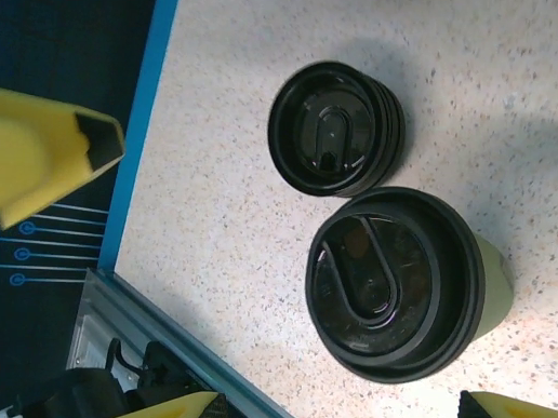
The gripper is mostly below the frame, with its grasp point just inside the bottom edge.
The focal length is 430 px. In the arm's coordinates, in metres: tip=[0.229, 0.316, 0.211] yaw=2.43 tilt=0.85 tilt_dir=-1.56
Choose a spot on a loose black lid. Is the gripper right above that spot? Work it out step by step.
Loose black lid: at (334, 127)
Where the gripper would land: (542, 350)
Error right in the picture ~ -0.116 m
Error up in the picture ~ 0.154 m
Picture right, in the arm's axes = (cos(yaw), sin(yaw)) = (cos(2.43), sin(2.43)) = (-0.757, 0.653)
Picture up, in the arm's axes = (-sin(yaw), cos(yaw)) = (-0.653, -0.757)
Move = error right * picture right + error up * picture up = -0.116 * (-0.757, 0.653) + 0.154 * (-0.653, -0.757) = (-0.013, -0.192) m
New position = tip + move = (0.229, 0.316) + (-0.013, -0.192) = (0.216, 0.124) m
Length of the move = sqrt((-0.013)**2 + (-0.192)**2) = 0.192 m
Lined up (within 0.02 m)? 0.192 >= 0.02, so no
